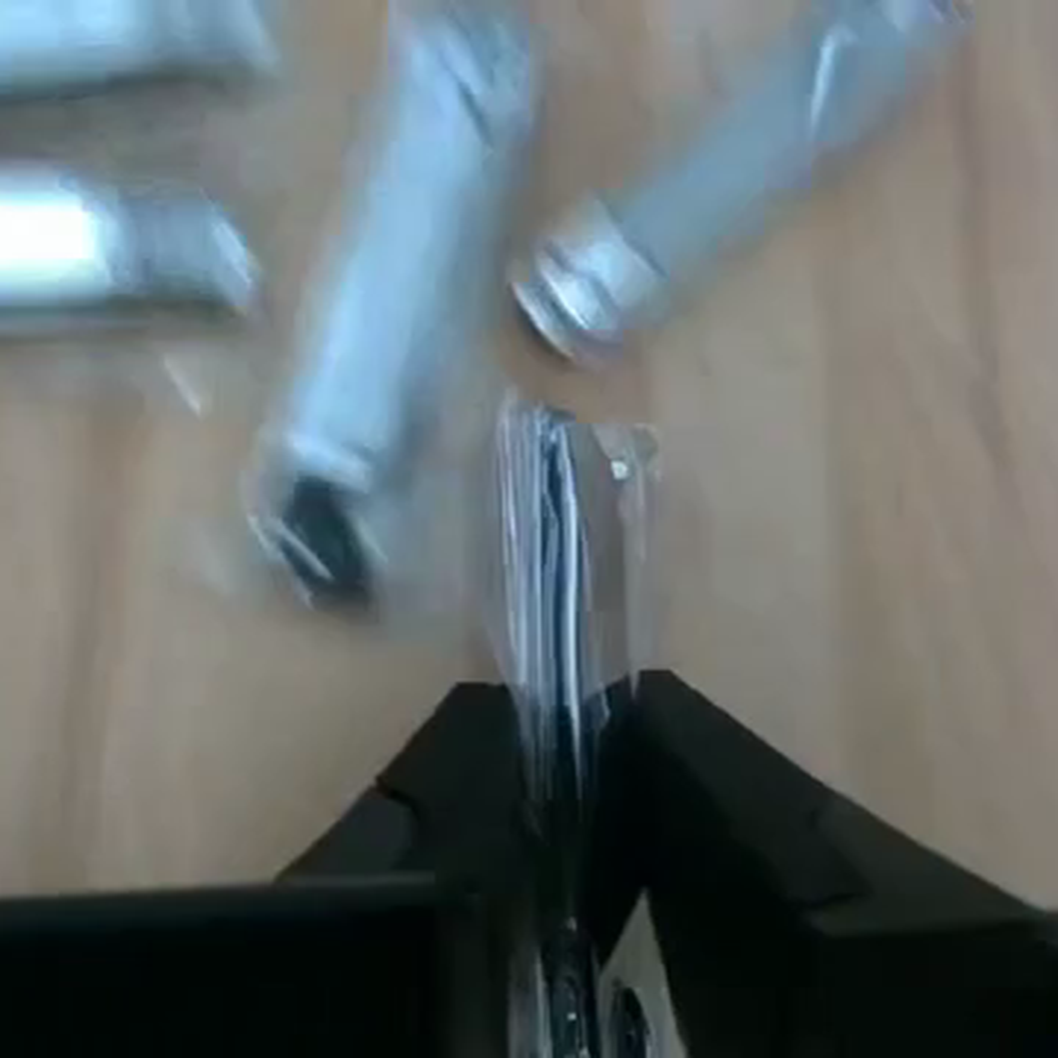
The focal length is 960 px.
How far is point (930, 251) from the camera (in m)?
0.127
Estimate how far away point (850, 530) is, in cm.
11.7
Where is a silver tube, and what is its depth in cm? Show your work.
Position in the image: (642, 239)
Opposite edges: (708, 118), (782, 202)
Apparent size = √((782 - 708)² + (202 - 118)²) = 112 px
Real size ≈ 1.5 cm
Distance = focal length × real size / apparent size = 960 × 1.5 / 112 = 12.9 cm
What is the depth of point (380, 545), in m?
0.103
